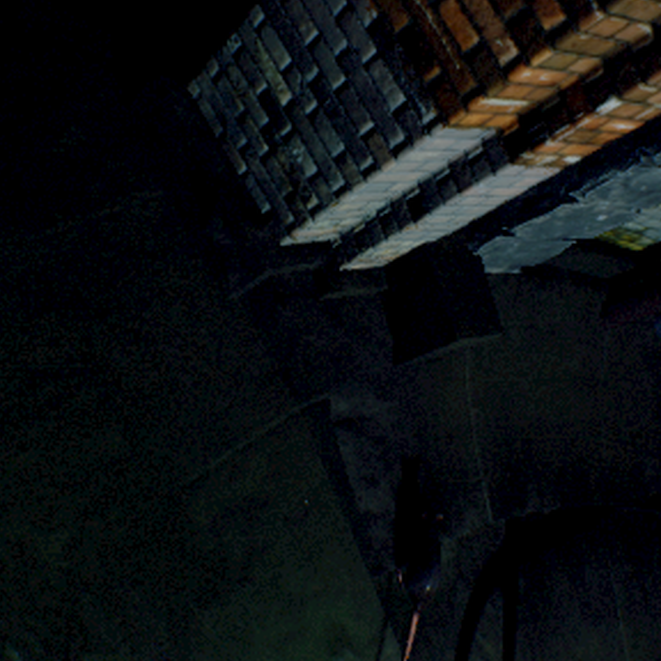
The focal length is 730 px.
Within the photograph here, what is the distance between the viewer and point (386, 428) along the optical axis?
3.64m

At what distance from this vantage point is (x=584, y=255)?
4.28 metres

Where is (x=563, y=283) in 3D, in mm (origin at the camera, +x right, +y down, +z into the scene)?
(1432, -299, 4396)

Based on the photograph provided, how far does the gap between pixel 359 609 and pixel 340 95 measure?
228 cm

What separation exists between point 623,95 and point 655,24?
0.23 metres

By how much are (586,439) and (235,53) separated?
315 centimetres

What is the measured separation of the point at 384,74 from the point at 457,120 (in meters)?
0.33

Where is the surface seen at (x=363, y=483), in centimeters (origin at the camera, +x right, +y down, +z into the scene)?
(17, 69, 351)

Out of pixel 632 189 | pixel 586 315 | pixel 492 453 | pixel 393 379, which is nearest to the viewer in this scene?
pixel 632 189

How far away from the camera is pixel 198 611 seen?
3262 millimetres

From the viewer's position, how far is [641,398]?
16.4 ft

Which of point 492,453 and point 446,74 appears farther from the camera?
point 492,453

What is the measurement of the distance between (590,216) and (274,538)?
2.06 meters

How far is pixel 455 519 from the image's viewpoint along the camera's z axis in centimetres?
380

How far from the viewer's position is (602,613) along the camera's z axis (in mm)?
4392

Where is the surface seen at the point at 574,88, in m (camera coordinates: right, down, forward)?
(0.84, -0.83, 2.39)

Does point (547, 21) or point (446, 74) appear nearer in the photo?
point (547, 21)

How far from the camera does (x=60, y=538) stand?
3034mm

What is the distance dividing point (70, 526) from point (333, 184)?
1.70 metres

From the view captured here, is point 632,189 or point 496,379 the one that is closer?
point 632,189

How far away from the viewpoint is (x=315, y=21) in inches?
104

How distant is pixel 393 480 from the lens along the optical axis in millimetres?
3623

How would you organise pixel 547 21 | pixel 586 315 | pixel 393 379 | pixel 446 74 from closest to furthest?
pixel 547 21 → pixel 446 74 → pixel 393 379 → pixel 586 315
